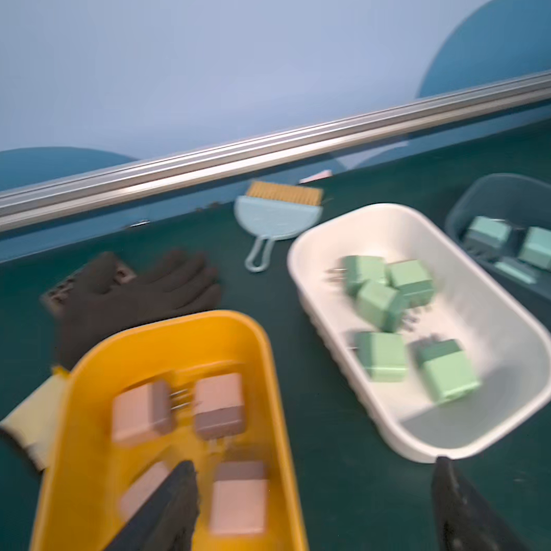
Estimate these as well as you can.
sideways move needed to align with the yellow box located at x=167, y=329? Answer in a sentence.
The side-to-side move that centers the gripper on the yellow box is 5.1 inches left.
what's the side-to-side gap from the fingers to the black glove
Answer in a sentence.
The left/right gap between the gripper fingers and the black glove measures 7.2 inches left.
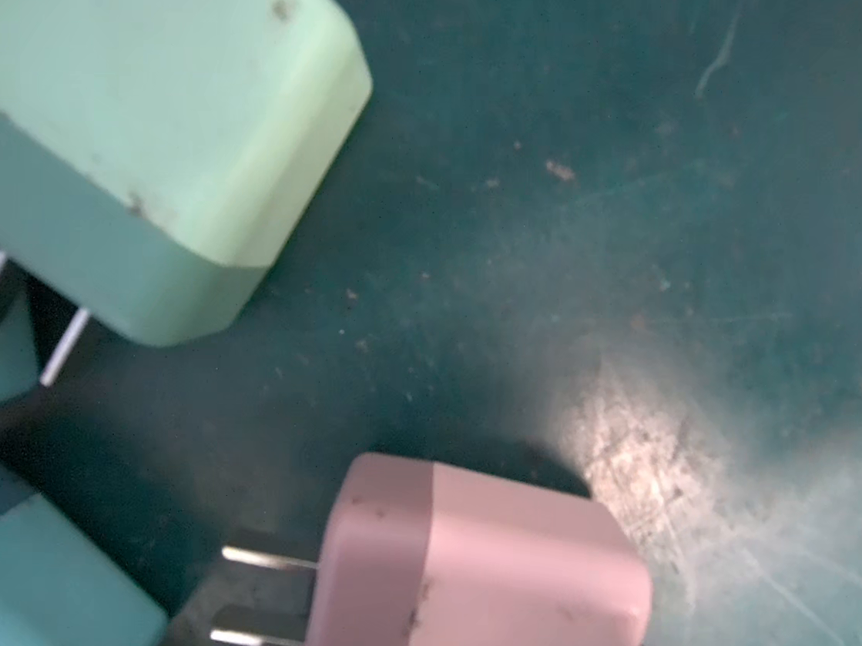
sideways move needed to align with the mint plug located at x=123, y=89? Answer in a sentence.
The side-to-side move that centers the gripper on the mint plug located at x=123, y=89 is 1.5 inches left.
